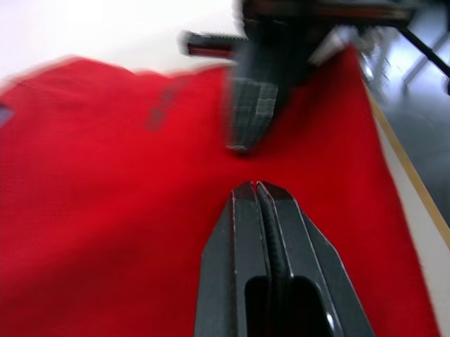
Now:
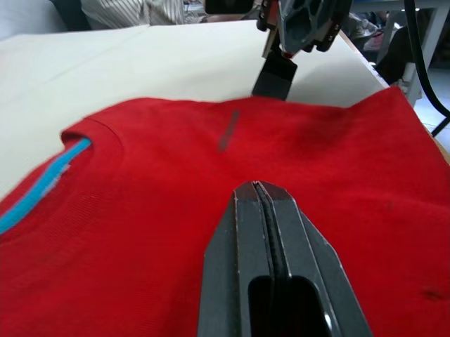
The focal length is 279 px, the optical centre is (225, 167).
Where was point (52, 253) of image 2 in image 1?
out of view
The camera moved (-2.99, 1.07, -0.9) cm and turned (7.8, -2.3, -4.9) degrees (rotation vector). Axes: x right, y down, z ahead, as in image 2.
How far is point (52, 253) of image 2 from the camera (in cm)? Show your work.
Match in image 1: out of view, so can't triangulate
Estimated depth ≈ 10.4 cm
